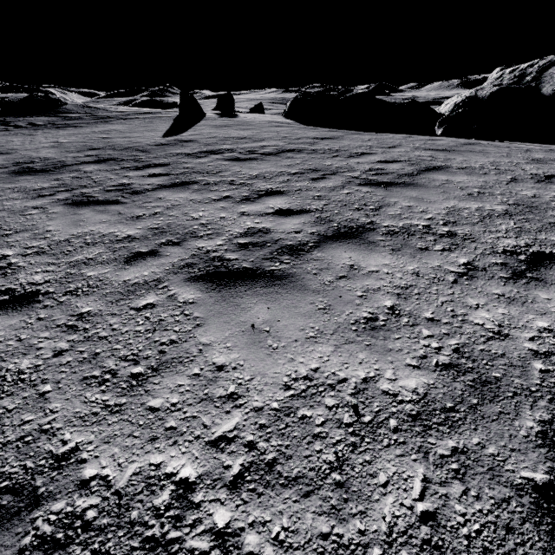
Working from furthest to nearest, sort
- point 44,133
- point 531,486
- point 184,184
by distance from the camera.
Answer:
point 44,133, point 184,184, point 531,486

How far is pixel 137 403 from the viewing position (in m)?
1.90

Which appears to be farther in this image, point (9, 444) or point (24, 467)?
point (9, 444)

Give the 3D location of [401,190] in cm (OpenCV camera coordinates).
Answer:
(238, -167, 531)

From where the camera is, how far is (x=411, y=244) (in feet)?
11.8

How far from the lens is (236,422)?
1.76m

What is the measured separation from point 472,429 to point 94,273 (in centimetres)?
384

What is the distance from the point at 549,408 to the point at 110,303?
11.9 feet

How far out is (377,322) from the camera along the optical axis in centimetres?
244

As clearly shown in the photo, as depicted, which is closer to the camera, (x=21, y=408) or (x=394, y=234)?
(x=21, y=408)

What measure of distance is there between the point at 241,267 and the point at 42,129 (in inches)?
701

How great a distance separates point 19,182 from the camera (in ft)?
22.2

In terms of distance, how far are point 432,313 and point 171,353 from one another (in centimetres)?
229

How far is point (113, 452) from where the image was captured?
1.65 m

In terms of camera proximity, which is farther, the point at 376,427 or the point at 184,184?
the point at 184,184

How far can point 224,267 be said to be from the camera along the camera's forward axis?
3.29m

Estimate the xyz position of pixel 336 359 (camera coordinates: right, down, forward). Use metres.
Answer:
(0.46, 0.63, 2.13)

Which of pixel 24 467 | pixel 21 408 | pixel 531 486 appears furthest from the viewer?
pixel 21 408

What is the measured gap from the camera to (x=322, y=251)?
3527 mm

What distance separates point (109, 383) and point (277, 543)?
59.3 inches

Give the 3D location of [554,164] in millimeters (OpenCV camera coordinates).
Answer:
(6814, -2783, 6824)

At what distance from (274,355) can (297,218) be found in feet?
8.81

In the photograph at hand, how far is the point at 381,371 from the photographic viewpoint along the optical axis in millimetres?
2029
